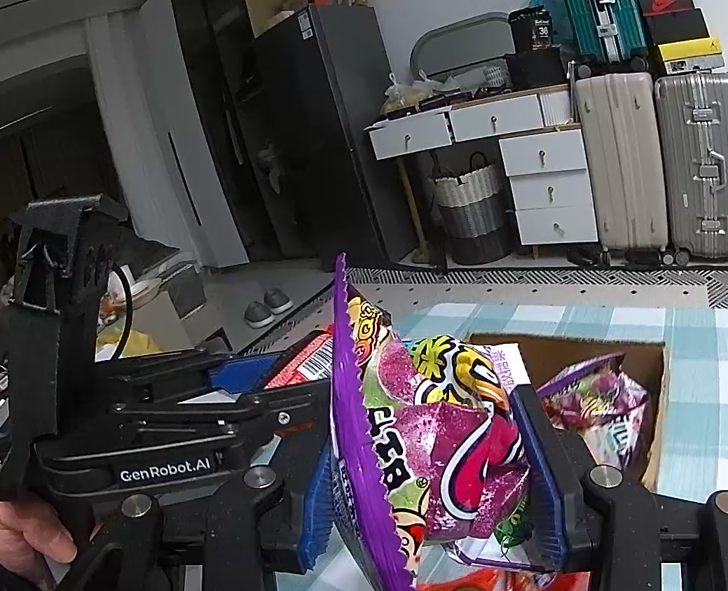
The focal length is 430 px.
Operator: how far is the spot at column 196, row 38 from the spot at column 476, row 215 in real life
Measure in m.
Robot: I'd say 2.265 metres.
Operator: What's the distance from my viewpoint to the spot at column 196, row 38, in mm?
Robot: It's roughly 2418 millimetres from the lens.
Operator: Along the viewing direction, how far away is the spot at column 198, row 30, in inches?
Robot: Depth: 93.5 inches.
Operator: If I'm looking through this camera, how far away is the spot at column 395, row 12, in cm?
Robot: I'd say 204.1 centimetres.
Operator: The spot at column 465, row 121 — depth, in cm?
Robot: It's about 174.0 centimetres away.
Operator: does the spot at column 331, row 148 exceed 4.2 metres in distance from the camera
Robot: No.
